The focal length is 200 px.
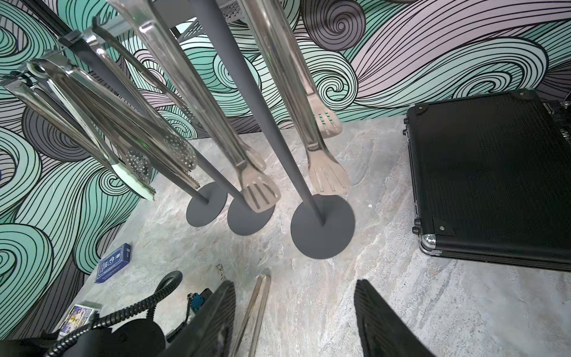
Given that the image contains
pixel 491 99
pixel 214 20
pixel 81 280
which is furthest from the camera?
pixel 81 280

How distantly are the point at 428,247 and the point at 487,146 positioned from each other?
204mm

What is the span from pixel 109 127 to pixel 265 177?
23.7 cm

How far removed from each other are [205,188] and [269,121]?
0.482 meters

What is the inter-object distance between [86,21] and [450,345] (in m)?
1.056

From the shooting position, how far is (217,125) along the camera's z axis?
0.636ft

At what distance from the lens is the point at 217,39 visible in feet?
0.541

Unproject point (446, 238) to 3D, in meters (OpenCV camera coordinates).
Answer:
(0.233, 0.086, 0.300)

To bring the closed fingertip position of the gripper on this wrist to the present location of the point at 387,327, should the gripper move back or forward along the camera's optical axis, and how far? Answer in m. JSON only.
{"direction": "back", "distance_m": 0.028}

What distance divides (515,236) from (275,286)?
382 mm

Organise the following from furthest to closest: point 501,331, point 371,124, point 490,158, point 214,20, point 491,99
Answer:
point 371,124
point 491,99
point 490,158
point 501,331
point 214,20

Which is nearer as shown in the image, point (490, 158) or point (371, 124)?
point (490, 158)

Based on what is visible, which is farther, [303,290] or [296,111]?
[303,290]

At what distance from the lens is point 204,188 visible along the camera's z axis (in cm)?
63.5

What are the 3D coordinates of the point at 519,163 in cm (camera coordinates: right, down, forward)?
(36.6, -1.9, 31.9)

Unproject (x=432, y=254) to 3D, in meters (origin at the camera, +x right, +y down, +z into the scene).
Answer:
(0.232, 0.119, 0.328)

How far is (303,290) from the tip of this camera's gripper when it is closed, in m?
0.322

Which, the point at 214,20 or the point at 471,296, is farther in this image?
the point at 471,296

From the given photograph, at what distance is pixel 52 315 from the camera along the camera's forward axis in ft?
1.882

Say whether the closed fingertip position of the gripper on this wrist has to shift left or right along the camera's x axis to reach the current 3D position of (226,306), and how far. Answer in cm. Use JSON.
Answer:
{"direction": "left", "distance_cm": 2.9}

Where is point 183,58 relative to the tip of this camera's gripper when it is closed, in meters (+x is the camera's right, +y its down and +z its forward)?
(-0.087, -0.139, 0.066)

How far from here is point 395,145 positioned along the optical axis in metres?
0.485

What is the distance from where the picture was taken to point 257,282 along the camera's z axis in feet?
1.360

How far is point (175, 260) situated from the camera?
0.518 meters

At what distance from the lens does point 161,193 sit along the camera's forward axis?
2.281 feet

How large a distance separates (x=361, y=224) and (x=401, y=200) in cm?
9.3

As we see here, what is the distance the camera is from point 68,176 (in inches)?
23.98
